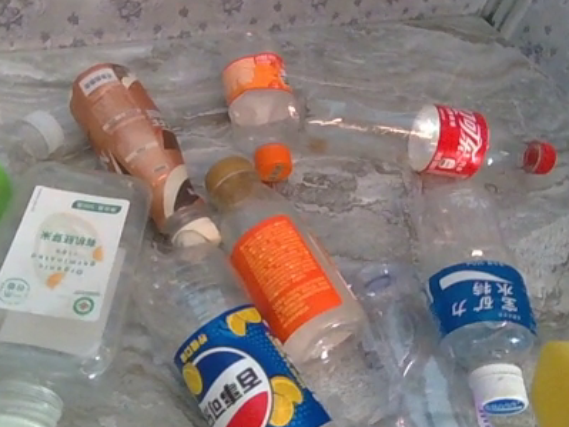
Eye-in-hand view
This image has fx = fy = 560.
Q1. Is the blue bottle near x=482, y=309 at less than 70 centimetres from the camera?
A1. yes

Q2. What is the direct line distance between the white-label bottle near x=56, y=267 and the spot at x=539, y=212? Tell me briefly.
A2. It comes to 42.8 centimetres.

Q3. How far is the brown bottle near x=130, y=142 to the cola bottle near x=449, y=137? Tell me briefly.
A3. roughly 26.8 centimetres

Q4. For this image, determine the depth of the orange bottle near x=290, y=280. Tell me briefly.
A4. I'd say 34.4 centimetres.

Q5. Estimate the true distance between the spot at x=429, y=26 and the orange bottle near x=290, y=280. Tell me briefly.
A5. About 50.9 centimetres.

Q6. Between the brown bottle near x=130, y=142 and the cola bottle near x=449, y=137, which is nearer the lens? Tell me briefly.
A6. Pretty sure it's the brown bottle.

Q7. distance camera the blue-labelled Pepsi bottle near x=247, y=394
Tell me briefly.
A7. Around 29.3 centimetres.

Q8. Please determine how far apart the blue bottle near x=482, y=309 and the blue-labelled Pepsi bottle near x=247, y=394 are. Tell me briefly.
A8. About 16.7 centimetres.

